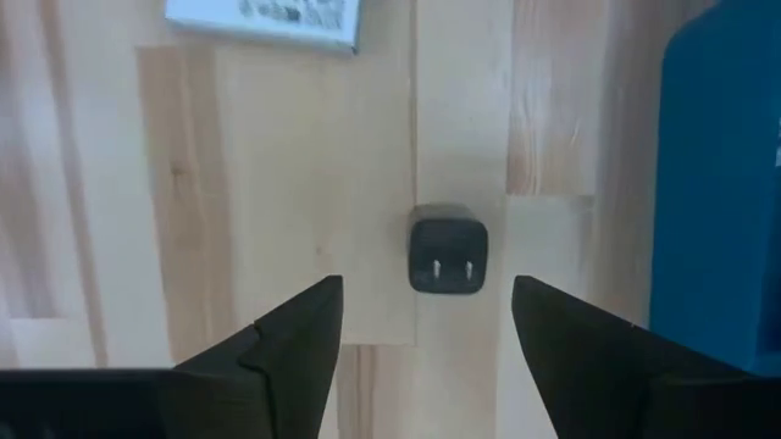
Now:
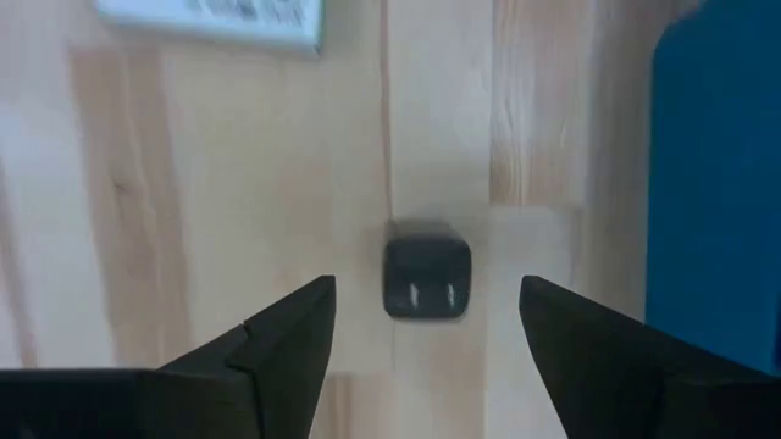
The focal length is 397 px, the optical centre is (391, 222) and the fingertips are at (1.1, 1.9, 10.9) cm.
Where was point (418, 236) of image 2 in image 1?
[439, 216]
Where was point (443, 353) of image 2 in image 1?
[461, 325]
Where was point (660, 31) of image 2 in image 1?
[673, 30]
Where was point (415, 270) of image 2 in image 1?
[437, 248]
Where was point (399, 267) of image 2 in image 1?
[423, 246]
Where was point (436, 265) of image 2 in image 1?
[456, 243]
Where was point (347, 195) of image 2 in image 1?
[376, 181]
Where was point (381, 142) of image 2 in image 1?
[408, 133]
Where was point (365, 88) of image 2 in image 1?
[395, 85]
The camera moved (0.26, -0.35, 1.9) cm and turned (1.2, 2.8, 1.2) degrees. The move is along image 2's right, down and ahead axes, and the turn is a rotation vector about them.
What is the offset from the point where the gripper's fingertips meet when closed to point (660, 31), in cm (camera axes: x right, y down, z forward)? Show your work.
Match in image 1: (673, 30)
Lens distortion: small
Without the rotation = (673, 30) rotated by (-1.2, -2.8, -1.2) degrees = (638, 41)
Parallax in x = 638 - 660 = -22 px
Pixels from centre = 638 - 391 = 247 px
Depth = (focal length * move right - pixels from centre * move ahead) / parallax = (397 * 0.26 - 247 * 1.9) / (-22) = (103.22 - 469.3) / (-22) = -366.08 / (-22) = 16.6 cm
Right of the camera ≈ 11.4 cm
Down from the camera ≈ -8.1 cm
Offset = (right, down, depth) - fingertips = (11.4, -8.1, 16.6) - (1.1, 1.9, 10.9) = (10.3, -10.0, 5.7) cm
Between the fingers? no
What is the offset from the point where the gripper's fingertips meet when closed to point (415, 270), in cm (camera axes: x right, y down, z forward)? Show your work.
Match in image 1: (437, 248)
Lens distortion: small
Without the rotation = (437, 248) rotated by (-1.2, -2.8, -1.2) degrees = (418, 255)
Parallax in y = 255 - 270 = -15 px
Pixels from centre = 255 - 222 = 33 px
Depth = (focal length * move down - pixels from centre * move ahead) / parallax = (397 * (-0.35) - 33 * 1.9) / (-15) = (-138.95 - 62.7) / (-15) = -201.65 / (-15) = 13.4 cm
Right of the camera = (x - centre x) * depth / focal length = (415 - 391) * 13.4 / 397 = 0.8 cm
Down from the camera = (y - centre y) * depth / focal length = (270 - 222) * 13.4 / 397 = 1.6 cm
Offset = (right, down, depth) - fingertips = (0.8, 1.6, 13.4) - (1.1, 1.9, 10.9) = (-0.3, -0.3, 2.5) cm
Between the fingers? no
